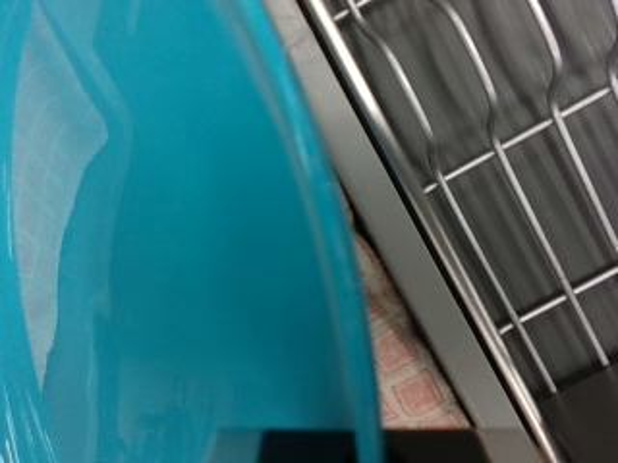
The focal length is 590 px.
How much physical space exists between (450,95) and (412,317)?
11.8 centimetres

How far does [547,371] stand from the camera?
0.316 m

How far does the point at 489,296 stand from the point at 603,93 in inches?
4.57

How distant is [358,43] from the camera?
0.293 meters

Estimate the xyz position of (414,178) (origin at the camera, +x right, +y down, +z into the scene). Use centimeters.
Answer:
(3.5, -1.9, 21.9)

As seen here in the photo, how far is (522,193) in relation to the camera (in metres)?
0.294

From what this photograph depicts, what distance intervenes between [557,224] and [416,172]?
0.079 meters

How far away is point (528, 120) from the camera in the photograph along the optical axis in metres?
0.300

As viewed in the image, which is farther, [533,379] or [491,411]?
[533,379]

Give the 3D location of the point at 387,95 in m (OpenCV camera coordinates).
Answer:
(0.034, -0.068, 0.299)

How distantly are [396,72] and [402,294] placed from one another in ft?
0.305

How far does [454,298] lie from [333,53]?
103mm

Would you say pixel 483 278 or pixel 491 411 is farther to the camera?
pixel 483 278

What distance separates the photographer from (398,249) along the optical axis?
0.225 meters

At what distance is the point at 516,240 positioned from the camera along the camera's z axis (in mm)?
310

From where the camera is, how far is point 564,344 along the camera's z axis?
31.5cm

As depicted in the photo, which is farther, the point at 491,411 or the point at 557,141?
the point at 557,141

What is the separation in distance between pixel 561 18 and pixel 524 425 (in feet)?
0.638

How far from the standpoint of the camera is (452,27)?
0.295 m

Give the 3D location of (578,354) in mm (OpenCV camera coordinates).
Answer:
(137, 66, 315)

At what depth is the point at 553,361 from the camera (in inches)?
12.43
